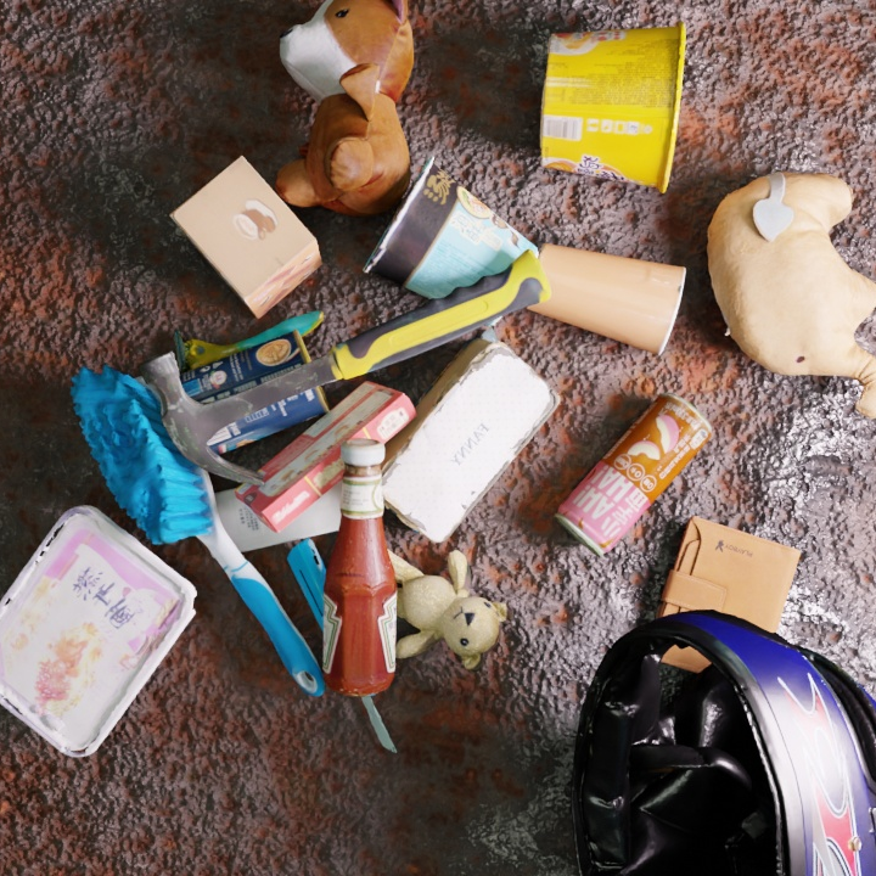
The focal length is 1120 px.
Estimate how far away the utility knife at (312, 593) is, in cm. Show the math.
Edge pixels: (299, 541), (390, 752)
True size across the line of sight ~ 19.7 cm
Size in the image = sqrt((390 - 299)**2 + (752 - 541)**2) = 230 px
Distance from the camera = focal length * true size / size in the image = 1120 * 19.7 / 230 = 95.9 cm
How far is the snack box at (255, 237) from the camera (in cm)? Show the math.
Edge pixels: (206, 184), (295, 288)
True size across the line of sight ~ 11.4 cm
Size in the image = sqrt((295 - 206)**2 + (288 - 184)**2) = 137 px
Distance from the camera = focal length * true size / size in the image = 1120 * 11.4 / 137 = 93.2 cm
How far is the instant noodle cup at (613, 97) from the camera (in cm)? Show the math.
Edge pixels: (662, 27), (662, 193)
True size across the line of sight ~ 13.9 cm
Size in the image = 193 - 27 = 166 px
Distance from the camera = focal length * true size / size in the image = 1120 * 13.9 / 166 = 93.8 cm
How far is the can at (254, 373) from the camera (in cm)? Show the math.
Edge pixels: (183, 388), (305, 341)
True size across the line of sight ~ 10.9 cm
Size in the image = sqrt((305 - 183)**2 + (388 - 341)**2) = 131 px
Distance from the camera = focal length * true size / size in the image = 1120 * 10.9 / 131 = 93.2 cm
